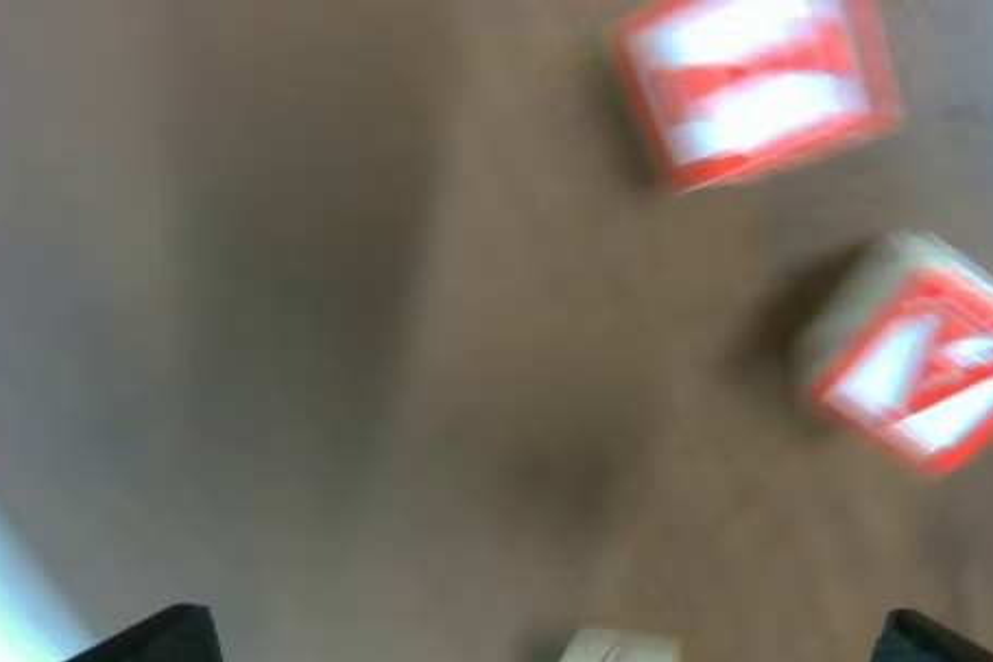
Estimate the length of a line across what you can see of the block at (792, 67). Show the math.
Physical span ≈ 4.7 cm
Opposite edges: (634, 107), (882, 45)
Apparent span = sqrt((882 - 634)^2 + (107 - 45)^2) = 256 px
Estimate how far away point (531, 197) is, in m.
0.161
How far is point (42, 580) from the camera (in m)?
0.289
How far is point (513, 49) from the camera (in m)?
0.150
